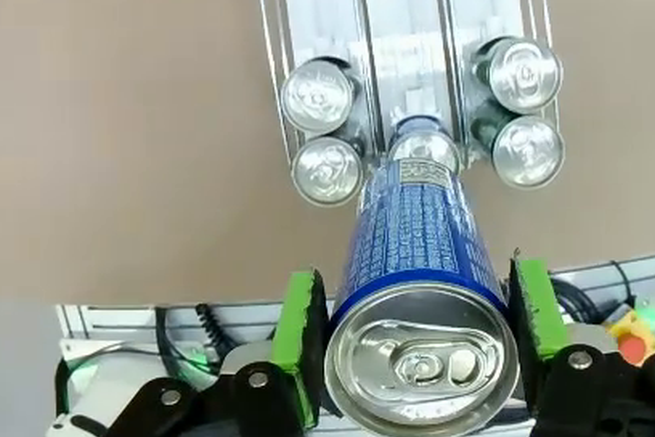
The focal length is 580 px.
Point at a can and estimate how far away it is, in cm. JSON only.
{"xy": [522, 143], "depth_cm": 39.5}
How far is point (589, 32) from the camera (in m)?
0.520
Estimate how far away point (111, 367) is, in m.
0.709
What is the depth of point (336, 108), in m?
0.416
